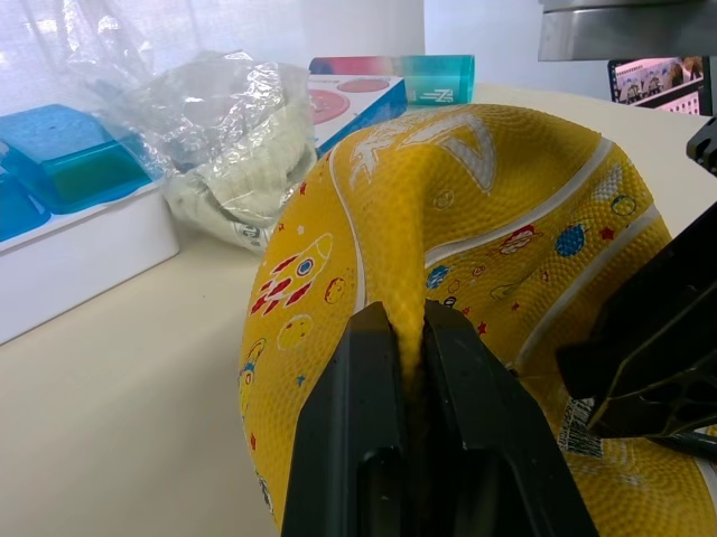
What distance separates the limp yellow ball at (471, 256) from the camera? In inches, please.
Roughly 5.0 in from the viewpoint.
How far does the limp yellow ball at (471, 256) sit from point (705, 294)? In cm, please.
I'd say 5.6 cm.
